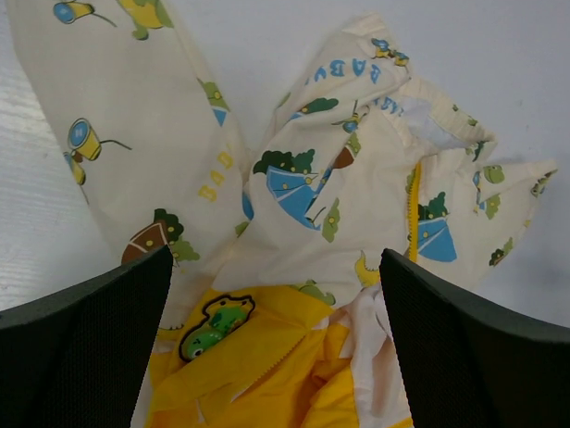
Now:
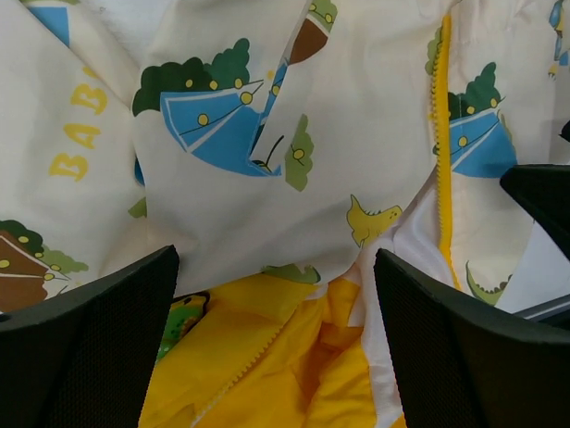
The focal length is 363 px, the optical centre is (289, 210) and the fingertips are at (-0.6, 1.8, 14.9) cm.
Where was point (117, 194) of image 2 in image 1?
[230, 215]
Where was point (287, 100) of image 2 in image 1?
[329, 188]
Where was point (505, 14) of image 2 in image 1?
[450, 169]
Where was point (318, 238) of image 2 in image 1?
[337, 274]
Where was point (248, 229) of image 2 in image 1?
[298, 257]
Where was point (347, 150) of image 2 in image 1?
[358, 225]
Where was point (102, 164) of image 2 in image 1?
[224, 196]
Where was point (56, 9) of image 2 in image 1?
[222, 112]
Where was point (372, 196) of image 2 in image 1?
[370, 257]
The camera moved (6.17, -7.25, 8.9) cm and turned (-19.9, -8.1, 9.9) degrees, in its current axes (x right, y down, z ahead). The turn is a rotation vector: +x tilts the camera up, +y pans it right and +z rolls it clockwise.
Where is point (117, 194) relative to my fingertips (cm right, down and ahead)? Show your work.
In image 1: (230, 215)
Lens distortion: small
Without the rotation = (230, 215) rotated by (19.9, 8.1, -9.9) degrees = (271, 92)
Disparity in x = 271 - 117 = 154 px
Pixels from centre = 271 - 289 = -18 px
Depth = (focal length * move right - pixels from centre * move ahead) / disparity = (363 * 6.17 - (-18) * 8.9) / 154 = (2239.71 - (-160.2)) / 154 = 2399.91 / 154 = 15.6 cm
Right of the camera = (x - centre x) * depth / focal length = (117 - 289) * 15.6 / 363 = -7.4 cm
Down from the camera = (y - centre y) * depth / focal length = (194 - 210) * 15.6 / 363 = -0.7 cm
From the fingertips = (right, down, depth) - fingertips = (-7.4, -0.7, 15.6) - (-0.6, 1.8, 14.9) = (-6.8, -2.5, 0.7) cm
Is that point where the fingertips would close? no
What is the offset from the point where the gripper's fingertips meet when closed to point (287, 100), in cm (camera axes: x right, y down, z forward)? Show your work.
In image 1: (329, 188)
Lens distortion: small
Without the rotation = (329, 188) rotated by (19.9, 8.1, -9.9) degrees = (372, 39)
Disparity in x = 372 - 287 = 85 px
Pixels from centre = 372 - 289 = 83 px
Depth = (focal length * move right - pixels from centre * move ahead) / disparity = (363 * 6.17 - 83 * 8.9) / 85 = (2239.71 - 738.7) / 85 = 1501.01 / 85 = 17.7 cm
Right of the camera = (x - centre x) * depth / focal length = (287 - 289) * 17.7 / 363 = -0.1 cm
Down from the camera = (y - centre y) * depth / focal length = (100 - 210) * 17.7 / 363 = -5.4 cm
From the fingertips = (right, down, depth) - fingertips = (-0.1, -5.4, 17.7) - (-0.6, 1.8, 14.9) = (0.5, -7.2, 2.8) cm
Is that point where the fingertips would close? no
